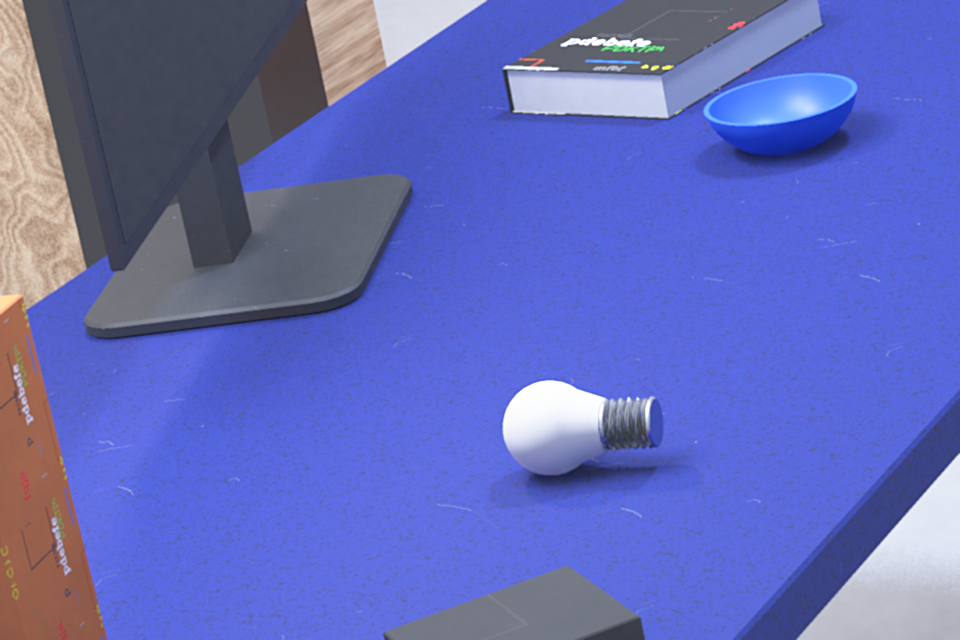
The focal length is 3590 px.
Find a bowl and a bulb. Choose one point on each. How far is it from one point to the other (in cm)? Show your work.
Bowl: pixel (782, 112), depth: about 223.2 cm
Bulb: pixel (576, 426), depth: about 175.7 cm
Difference in the image plane: about 22.9 cm
Depth difference = 223.2 - 175.7 = 47.5 cm
Total distance = sqrt(difference in the image plane^2 + depth difference^2) = sqrt(22.9^2 + 47.5^2) = 52.7 cm
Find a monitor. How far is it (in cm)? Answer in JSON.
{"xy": [177, 132], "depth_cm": 204.0}
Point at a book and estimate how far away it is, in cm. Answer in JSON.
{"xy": [655, 56], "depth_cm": 232.3}
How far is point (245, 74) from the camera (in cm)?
220.1
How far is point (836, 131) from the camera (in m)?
2.209
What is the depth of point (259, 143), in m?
4.107
